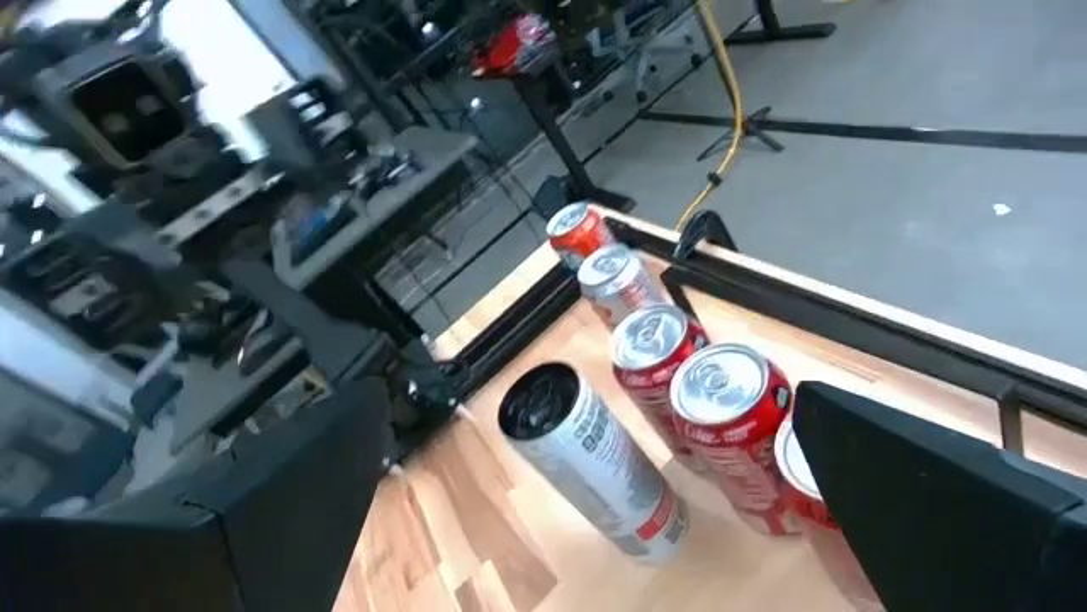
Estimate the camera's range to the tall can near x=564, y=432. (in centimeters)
29.8 cm
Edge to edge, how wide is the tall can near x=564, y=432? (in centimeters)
5.2 cm
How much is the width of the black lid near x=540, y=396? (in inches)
2.1 in
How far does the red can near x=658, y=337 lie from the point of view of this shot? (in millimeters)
349 mm
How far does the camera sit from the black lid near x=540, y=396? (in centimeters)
31.8 cm
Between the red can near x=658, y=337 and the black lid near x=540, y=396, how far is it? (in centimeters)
8.6 cm
